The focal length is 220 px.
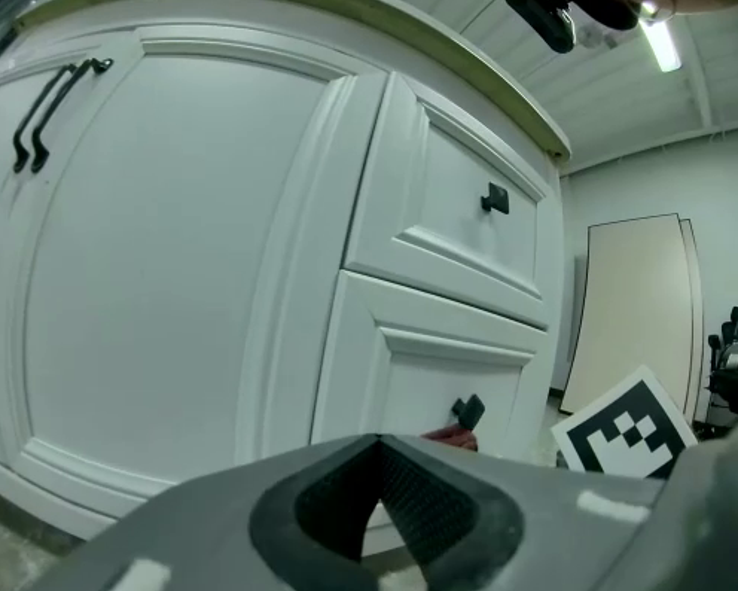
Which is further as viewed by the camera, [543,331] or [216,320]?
[543,331]

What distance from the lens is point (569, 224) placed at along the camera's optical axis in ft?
6.612

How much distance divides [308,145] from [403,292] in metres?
0.134

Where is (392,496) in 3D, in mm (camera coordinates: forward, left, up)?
(81, -11, -94)

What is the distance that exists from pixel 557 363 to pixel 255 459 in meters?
2.683

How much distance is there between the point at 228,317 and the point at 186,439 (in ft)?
0.288

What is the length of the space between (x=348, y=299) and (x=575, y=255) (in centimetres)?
287.3

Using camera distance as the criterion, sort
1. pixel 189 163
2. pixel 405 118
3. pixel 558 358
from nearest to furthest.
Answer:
pixel 189 163 < pixel 405 118 < pixel 558 358

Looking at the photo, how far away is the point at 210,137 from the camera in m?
0.129

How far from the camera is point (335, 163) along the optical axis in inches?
6.24

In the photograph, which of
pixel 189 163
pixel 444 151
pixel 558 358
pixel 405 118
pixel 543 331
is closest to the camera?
pixel 189 163

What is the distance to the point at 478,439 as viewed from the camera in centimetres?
20.3

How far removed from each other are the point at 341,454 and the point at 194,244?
148 mm

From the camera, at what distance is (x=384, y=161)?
17.2cm

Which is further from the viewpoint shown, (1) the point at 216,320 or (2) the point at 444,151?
(2) the point at 444,151

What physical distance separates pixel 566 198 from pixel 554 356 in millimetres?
3018

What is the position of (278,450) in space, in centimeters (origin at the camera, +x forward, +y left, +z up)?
(12.6, 6.3, -10.4)

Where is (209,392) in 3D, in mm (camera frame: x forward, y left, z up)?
(116, 102, -59)

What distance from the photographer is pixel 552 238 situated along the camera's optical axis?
277 millimetres

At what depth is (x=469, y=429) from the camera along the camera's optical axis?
177 mm

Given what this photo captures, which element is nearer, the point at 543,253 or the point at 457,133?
the point at 457,133

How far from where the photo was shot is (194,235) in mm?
124

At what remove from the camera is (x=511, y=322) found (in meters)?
0.220
